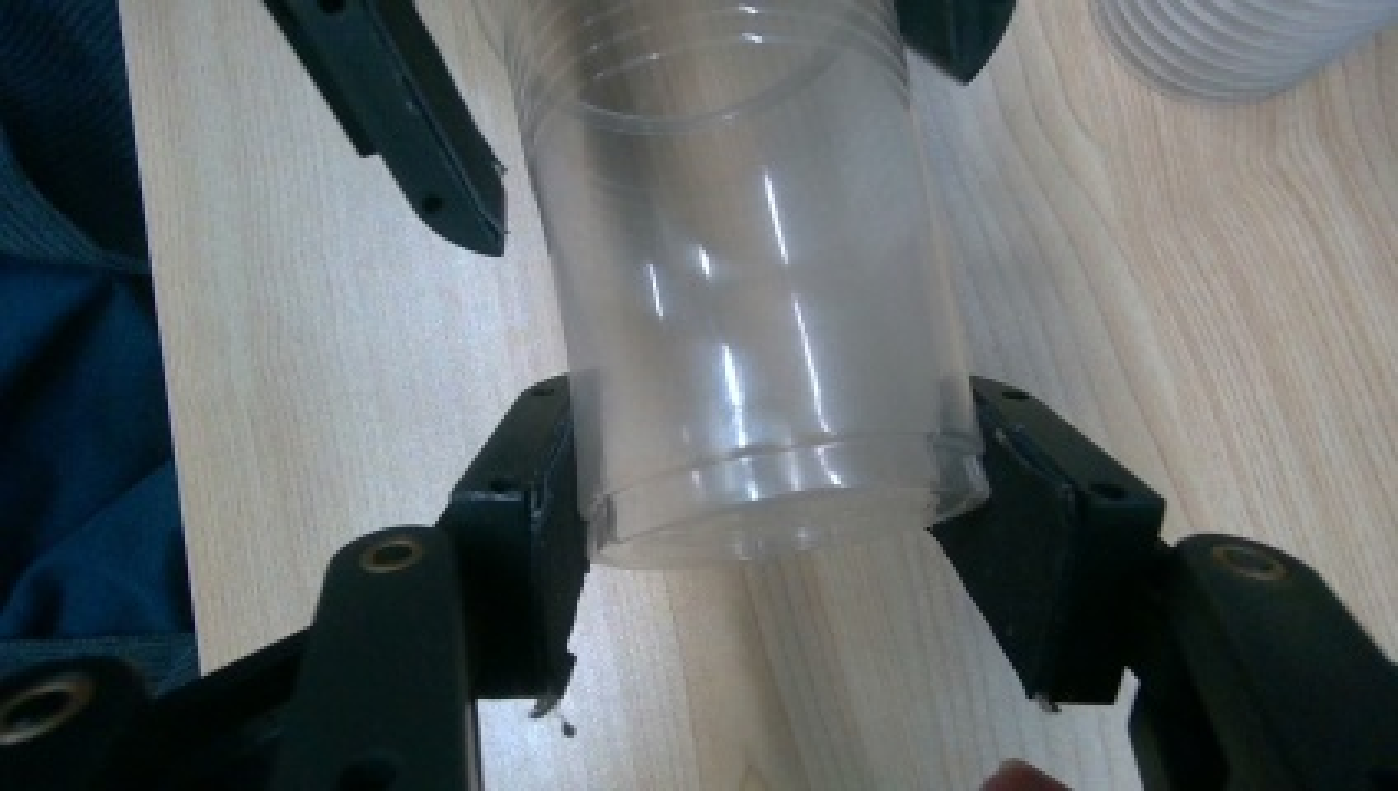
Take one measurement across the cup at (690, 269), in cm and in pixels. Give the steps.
Actual size ≈ 4.5 cm
Edges: (557, 294), (930, 225)
Apparent size = √((930 − 557)² + (294 − 225)²) = 379 px
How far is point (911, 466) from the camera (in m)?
0.08
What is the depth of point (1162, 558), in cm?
7.0
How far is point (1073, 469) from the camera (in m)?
0.07
